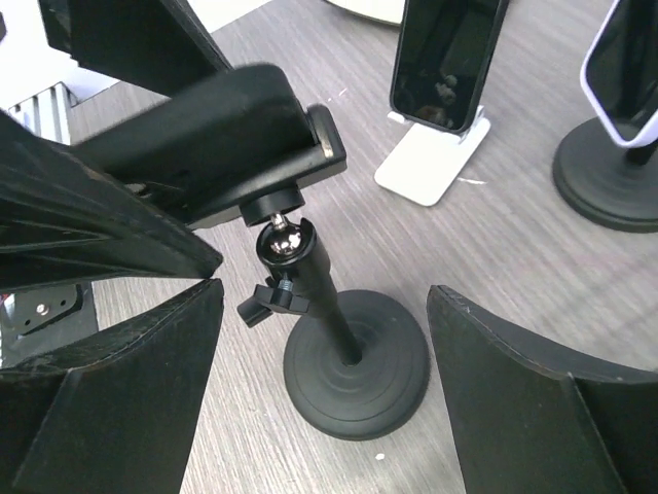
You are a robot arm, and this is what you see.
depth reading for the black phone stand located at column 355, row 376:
291 millimetres
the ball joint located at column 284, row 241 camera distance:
169 millimetres
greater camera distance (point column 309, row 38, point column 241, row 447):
point column 309, row 38
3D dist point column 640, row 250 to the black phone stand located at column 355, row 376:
234 millimetres
